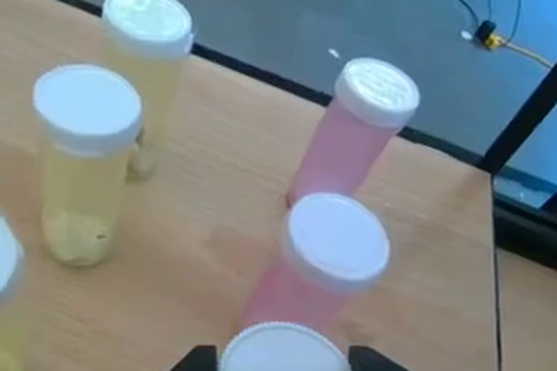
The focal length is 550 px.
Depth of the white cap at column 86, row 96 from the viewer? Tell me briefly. Around 13.3 cm.
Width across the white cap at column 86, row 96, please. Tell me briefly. Somewhere near 2.4 cm.
